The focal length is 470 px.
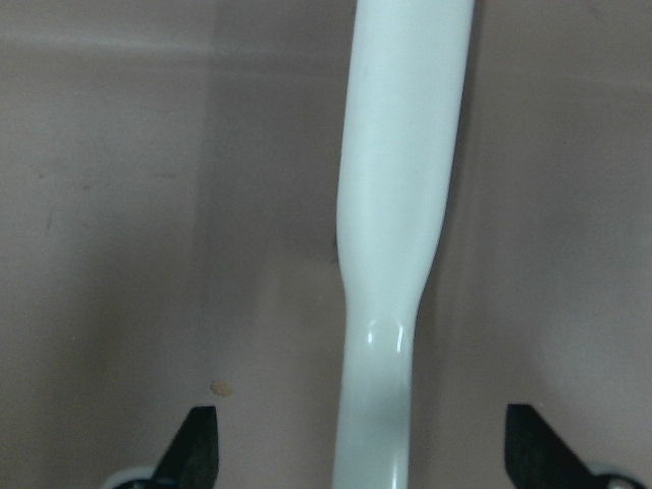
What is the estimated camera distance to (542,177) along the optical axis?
217 millimetres

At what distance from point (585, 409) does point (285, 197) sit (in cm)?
17.6

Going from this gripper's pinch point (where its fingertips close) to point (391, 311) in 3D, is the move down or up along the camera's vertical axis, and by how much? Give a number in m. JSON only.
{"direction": "up", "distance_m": 0.035}

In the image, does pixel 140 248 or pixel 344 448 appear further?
pixel 140 248

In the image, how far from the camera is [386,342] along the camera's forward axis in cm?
17.0

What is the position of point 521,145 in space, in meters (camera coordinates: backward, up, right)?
(-0.216, 0.046, 0.088)

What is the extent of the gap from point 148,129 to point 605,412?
0.827ft

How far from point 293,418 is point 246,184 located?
0.111 metres

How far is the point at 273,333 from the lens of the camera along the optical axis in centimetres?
21.8

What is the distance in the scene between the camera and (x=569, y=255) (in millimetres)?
221

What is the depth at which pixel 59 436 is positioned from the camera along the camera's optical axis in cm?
21.9

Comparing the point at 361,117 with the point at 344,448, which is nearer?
the point at 361,117

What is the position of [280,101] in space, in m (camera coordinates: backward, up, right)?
(-0.209, 0.064, -0.021)

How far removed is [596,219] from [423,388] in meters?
0.113

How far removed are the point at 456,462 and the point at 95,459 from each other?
17.1cm

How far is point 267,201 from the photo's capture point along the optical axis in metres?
0.213

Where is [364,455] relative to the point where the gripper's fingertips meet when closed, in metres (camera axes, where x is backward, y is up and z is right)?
(-0.017, -0.021, 0.001)

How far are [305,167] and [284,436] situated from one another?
0.413ft

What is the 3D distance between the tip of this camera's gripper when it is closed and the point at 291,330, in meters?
0.068

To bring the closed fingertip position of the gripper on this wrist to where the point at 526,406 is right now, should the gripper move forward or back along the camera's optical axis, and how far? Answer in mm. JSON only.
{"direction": "back", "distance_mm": 18}

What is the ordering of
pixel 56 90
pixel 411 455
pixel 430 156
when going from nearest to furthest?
1. pixel 430 156
2. pixel 56 90
3. pixel 411 455

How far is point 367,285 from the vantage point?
16.6 cm

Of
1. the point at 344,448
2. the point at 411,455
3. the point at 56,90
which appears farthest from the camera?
the point at 411,455

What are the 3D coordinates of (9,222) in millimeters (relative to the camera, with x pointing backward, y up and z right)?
(-209, 11, -141)

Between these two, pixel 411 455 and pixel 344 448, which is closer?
pixel 344 448

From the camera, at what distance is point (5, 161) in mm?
207

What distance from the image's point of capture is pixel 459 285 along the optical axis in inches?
8.67
